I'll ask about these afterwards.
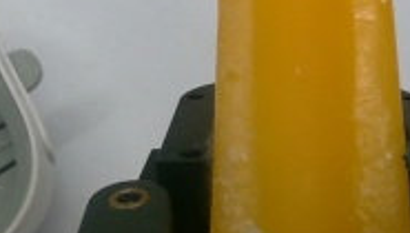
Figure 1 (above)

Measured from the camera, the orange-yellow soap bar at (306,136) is 0.08 m away.
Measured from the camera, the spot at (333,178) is 0.08 m away.
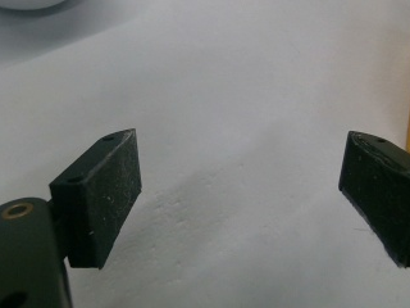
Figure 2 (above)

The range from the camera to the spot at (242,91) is 0.16 m.
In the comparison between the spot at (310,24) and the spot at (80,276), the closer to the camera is the spot at (80,276).
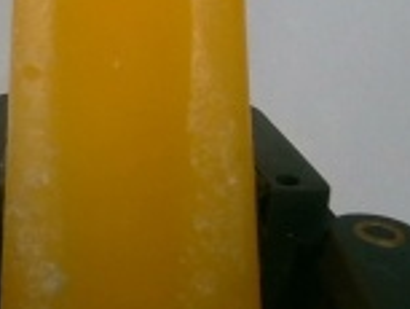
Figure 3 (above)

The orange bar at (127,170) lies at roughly 0.07 m from the camera.
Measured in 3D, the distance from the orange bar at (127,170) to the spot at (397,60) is 0.16 m.
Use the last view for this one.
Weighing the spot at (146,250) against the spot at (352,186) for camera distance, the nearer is the spot at (146,250).
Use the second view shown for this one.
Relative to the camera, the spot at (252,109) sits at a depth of 0.16 m.
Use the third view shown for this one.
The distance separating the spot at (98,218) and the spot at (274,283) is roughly 0.03 m.
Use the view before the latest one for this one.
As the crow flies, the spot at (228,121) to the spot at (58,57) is 0.10 m.
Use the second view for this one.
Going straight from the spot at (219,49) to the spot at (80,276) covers 0.14 m.
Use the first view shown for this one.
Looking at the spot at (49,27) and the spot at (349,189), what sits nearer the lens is the spot at (349,189).
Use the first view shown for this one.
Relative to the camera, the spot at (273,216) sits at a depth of 0.07 m.
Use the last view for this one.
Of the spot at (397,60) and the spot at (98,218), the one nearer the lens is the spot at (98,218).
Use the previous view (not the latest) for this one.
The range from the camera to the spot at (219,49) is 0.18 m.
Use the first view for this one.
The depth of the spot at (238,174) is 0.08 m.
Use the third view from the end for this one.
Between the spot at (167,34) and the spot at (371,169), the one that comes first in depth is the spot at (371,169).
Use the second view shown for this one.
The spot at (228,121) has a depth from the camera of 0.15 m.
